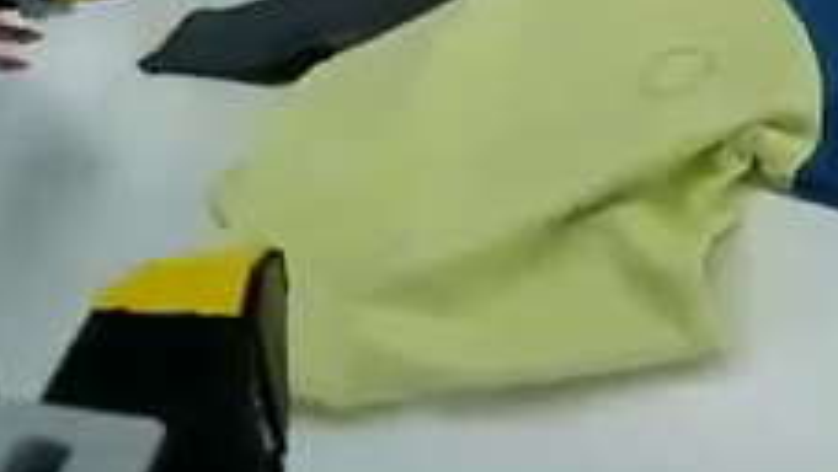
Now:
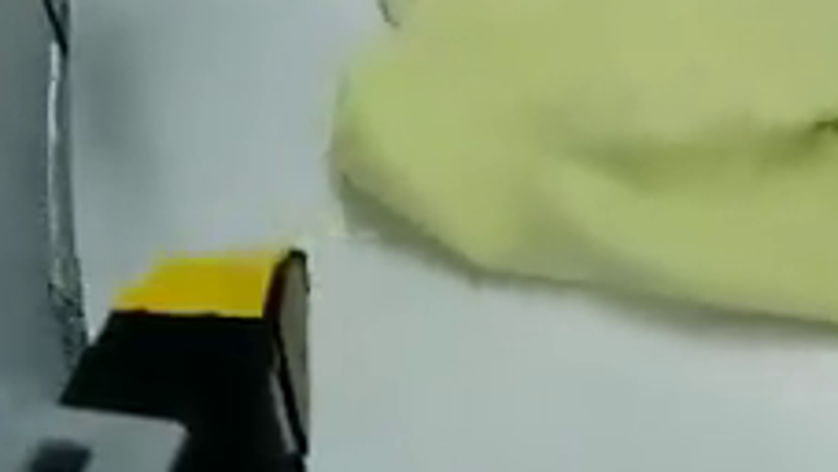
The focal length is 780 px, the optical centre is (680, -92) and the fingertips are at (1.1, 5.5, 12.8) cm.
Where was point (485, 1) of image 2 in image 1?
[292, 189]
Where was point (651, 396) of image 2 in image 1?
out of view
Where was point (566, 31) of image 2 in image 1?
[357, 199]
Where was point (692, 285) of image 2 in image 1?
[493, 377]
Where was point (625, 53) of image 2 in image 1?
[405, 204]
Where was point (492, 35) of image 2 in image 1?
[298, 219]
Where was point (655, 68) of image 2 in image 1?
[432, 207]
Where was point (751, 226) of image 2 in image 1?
[527, 317]
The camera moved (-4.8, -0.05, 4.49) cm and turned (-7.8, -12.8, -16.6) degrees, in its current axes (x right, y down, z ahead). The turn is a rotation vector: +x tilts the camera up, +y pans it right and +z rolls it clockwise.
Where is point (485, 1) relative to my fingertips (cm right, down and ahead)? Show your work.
Match in image 1: (292, 189)
Lens distortion: too large to triangulate
Depth by eye ≈ 30.0 cm
Right of the camera ≈ -7.7 cm
Down from the camera ≈ 3.7 cm
Offset = (right, down, depth) - fingertips = (-7.7, 3.7, 30.0) - (1.1, 5.5, 12.8) = (-8.8, -1.8, 17.2) cm
If I closed now, would that point be between the fingertips? no
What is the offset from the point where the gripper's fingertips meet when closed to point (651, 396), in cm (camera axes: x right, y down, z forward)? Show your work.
Match in image 1: out of view, so can't triangulate
Depth by eye ≈ 17.0 cm
Right of the camera ≈ -0.7 cm
Down from the camera ≈ 12.4 cm
Offset = (right, down, depth) - fingertips = (-0.7, 12.4, 17.0) - (1.1, 5.5, 12.8) = (-1.8, 6.9, 4.2) cm
If I closed now, would that point be between the fingertips? no
